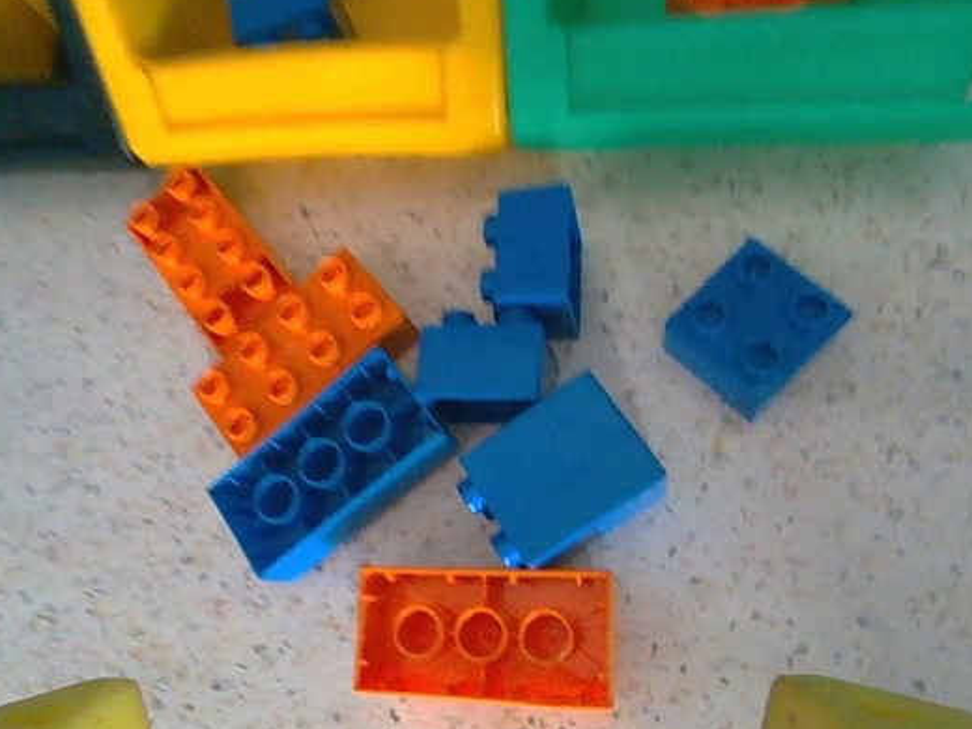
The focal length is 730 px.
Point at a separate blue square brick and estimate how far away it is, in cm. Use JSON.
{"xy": [756, 326], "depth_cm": 17.7}
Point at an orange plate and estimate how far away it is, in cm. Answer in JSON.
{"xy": [264, 316], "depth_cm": 21.8}
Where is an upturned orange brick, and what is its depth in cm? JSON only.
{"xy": [485, 636], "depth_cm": 18.3}
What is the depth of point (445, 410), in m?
0.198
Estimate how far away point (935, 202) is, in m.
0.190
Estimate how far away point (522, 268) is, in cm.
18.4
